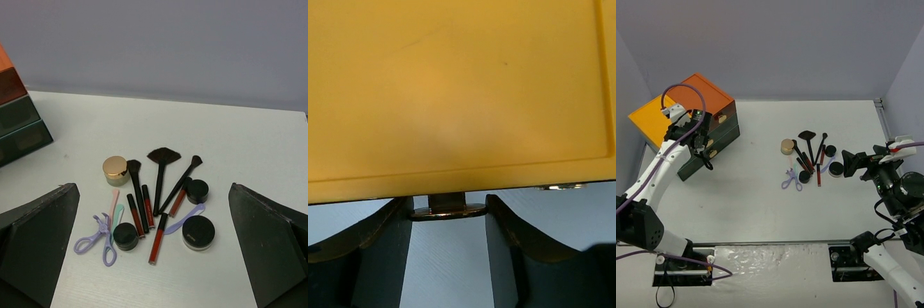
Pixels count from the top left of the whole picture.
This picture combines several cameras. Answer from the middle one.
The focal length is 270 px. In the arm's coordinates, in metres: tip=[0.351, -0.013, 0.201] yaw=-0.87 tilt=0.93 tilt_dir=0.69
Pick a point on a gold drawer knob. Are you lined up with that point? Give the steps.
Gold drawer knob: pixel (449, 211)
Where the gripper would land if lowered vertically: (449, 199)
Offset right in the picture ≈ 0.000 m
Offset up in the picture ≈ -0.004 m
Picture right, in the arm's axes = (cos(yaw), sin(yaw)) = (cos(-0.87), sin(-0.87)) = (0.645, -0.764)
Picture up, in the arm's axes = (-sin(yaw), cos(yaw)) = (0.764, 0.645)
Move = offset right × picture right + offset up × picture up = 0.000 × (0.645, -0.764) + (-0.004) × (0.764, 0.645) = (-0.003, -0.003) m
New position = tip + move = (0.351, -0.013) + (-0.003, -0.003) = (0.348, -0.016) m
Length of the move = √((-0.003)² + (-0.003)²) = 0.004 m
Lined up (within 0.02 m)? 0.004 < 0.02, so yes
